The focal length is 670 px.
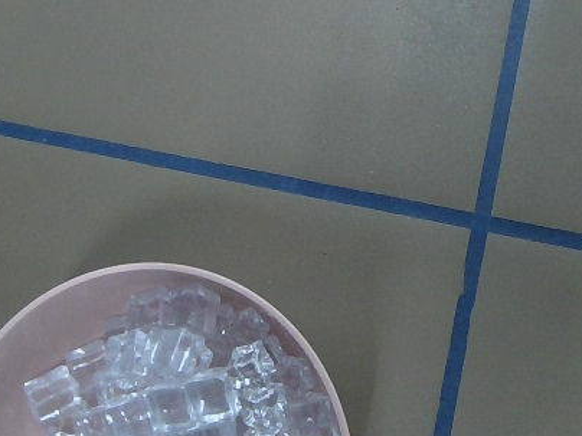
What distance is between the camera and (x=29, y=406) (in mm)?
383

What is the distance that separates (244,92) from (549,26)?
0.200 meters

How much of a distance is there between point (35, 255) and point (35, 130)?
8.4 centimetres

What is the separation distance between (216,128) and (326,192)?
0.084 m

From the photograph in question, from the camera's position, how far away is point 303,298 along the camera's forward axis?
41.7 cm

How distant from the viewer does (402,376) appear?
0.403m

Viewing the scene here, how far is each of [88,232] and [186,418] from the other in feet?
0.485

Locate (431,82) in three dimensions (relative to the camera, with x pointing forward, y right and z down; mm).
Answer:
(415, 89, -86)

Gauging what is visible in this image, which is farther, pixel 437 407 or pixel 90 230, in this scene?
pixel 90 230

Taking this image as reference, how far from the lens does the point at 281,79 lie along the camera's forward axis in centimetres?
43.2

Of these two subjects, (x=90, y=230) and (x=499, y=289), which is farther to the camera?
(x=90, y=230)

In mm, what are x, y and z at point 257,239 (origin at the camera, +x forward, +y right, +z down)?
(425, -21, 13)

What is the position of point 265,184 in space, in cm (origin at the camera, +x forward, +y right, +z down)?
(42.7, -1.6, -2.1)

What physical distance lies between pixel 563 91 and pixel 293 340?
22.8cm

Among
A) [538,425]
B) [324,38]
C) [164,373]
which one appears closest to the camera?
[164,373]

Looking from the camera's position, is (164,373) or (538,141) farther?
(538,141)

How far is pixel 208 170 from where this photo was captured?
1.425ft

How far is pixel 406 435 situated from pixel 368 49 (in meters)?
0.239

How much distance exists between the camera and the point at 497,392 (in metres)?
0.393

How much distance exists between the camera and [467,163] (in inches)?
16.03

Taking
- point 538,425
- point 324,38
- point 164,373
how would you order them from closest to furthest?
point 164,373 < point 538,425 < point 324,38

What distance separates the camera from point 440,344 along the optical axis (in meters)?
0.401

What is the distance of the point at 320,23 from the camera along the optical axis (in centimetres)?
43.1
